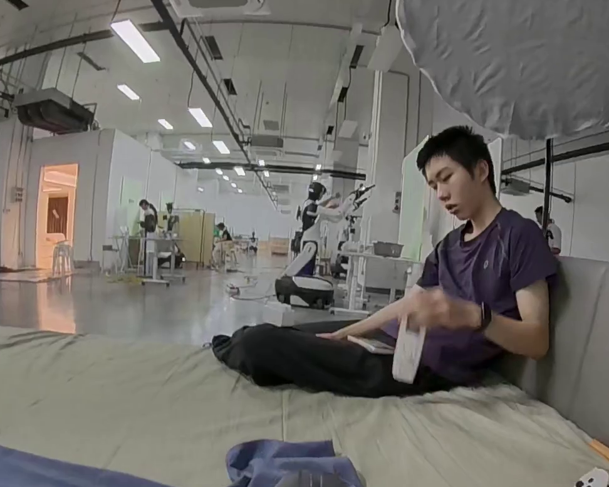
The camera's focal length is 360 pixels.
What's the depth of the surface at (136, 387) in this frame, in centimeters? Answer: 64.8 centimeters
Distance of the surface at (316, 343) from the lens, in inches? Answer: 29.7 inches
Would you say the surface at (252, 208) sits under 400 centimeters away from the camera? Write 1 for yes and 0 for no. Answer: 0
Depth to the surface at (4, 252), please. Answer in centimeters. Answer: 543.4 centimeters
